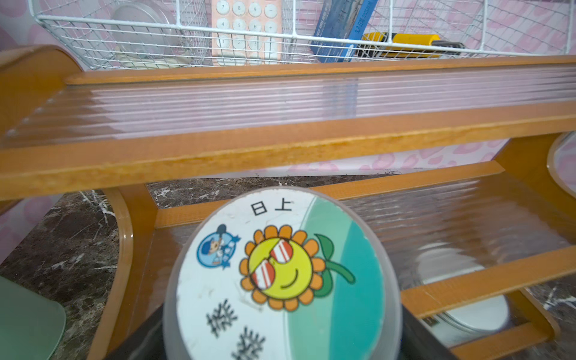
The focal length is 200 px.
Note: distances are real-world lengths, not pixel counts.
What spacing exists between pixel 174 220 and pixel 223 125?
6.57 inches

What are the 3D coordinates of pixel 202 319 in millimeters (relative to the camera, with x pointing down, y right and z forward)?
(40, -24, 62)

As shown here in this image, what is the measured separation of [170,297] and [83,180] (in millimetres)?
46

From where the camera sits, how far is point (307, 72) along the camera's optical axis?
142mm

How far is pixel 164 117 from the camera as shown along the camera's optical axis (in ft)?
0.309

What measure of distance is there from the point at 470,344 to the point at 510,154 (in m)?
0.245

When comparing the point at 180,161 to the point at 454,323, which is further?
the point at 454,323

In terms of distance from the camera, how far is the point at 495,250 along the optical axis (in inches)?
7.97

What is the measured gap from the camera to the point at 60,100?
0.109 m

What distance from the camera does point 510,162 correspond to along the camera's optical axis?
0.280m

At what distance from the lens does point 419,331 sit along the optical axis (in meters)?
0.065

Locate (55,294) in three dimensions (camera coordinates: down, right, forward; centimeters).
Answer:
(16.3, -34.4, 30.5)

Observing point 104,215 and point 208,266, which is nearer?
point 208,266

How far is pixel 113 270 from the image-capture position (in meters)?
0.332

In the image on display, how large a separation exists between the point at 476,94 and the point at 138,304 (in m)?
0.273

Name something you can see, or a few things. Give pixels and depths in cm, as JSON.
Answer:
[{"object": "sunflower-sticker container", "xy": [280, 274], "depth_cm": 7.0}, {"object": "orange-brown shelf", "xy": [280, 150], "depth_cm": 7.7}]

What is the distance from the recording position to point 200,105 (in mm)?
105

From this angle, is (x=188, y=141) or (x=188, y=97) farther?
(x=188, y=97)
